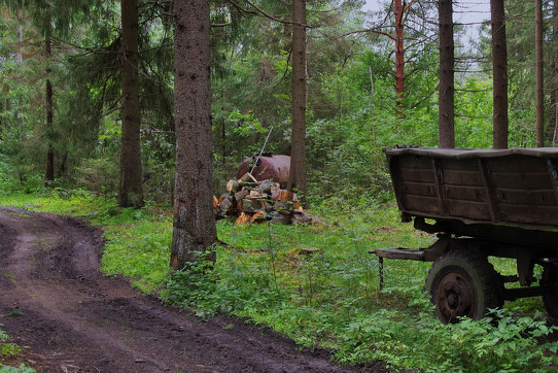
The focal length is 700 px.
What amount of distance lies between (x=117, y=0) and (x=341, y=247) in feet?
38.2

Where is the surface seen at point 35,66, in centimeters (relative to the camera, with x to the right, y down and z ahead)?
(-1003, -503, 3200)

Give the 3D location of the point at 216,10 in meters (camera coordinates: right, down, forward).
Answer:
(-1.72, -5.11, 21.27)

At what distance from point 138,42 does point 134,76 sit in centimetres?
103

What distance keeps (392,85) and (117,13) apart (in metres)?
9.74

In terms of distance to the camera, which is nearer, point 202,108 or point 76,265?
point 202,108

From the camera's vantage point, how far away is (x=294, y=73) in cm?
1893

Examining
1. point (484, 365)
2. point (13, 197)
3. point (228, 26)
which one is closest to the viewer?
point (484, 365)

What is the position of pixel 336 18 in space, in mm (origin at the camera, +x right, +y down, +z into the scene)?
(2076, -5943, 25008)

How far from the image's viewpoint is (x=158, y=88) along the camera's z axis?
21.4 metres

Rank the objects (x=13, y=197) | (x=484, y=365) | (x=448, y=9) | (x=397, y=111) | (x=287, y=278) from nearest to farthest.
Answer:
(x=484, y=365)
(x=287, y=278)
(x=448, y=9)
(x=397, y=111)
(x=13, y=197)

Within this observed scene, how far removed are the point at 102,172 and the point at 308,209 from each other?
437 inches

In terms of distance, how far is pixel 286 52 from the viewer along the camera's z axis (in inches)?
1018

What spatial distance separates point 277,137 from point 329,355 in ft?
63.1

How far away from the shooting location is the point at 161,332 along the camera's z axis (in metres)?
8.86

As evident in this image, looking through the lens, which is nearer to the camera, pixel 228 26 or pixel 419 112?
pixel 228 26

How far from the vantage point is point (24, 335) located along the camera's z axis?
28.4 feet

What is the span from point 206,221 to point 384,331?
484 cm

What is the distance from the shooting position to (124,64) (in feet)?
66.6

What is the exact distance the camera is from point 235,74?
74.9 feet

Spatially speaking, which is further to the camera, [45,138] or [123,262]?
[45,138]

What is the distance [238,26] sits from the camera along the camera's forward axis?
20275mm

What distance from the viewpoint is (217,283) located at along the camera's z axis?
10.5 m
